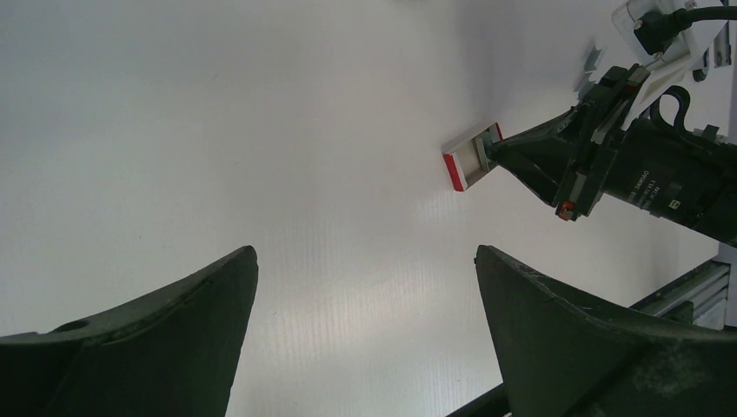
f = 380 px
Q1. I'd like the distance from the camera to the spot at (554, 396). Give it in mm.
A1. The depth is 88mm.

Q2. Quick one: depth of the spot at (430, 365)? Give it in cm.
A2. 34.8cm.

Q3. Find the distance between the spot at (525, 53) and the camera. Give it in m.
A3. Its depth is about 0.374m.

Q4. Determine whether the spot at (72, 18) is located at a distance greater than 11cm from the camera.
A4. Yes

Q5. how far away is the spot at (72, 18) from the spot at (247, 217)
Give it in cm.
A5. It comes to 13.5cm.

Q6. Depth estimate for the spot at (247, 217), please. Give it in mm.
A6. The spot at (247, 217) sits about 244mm away.

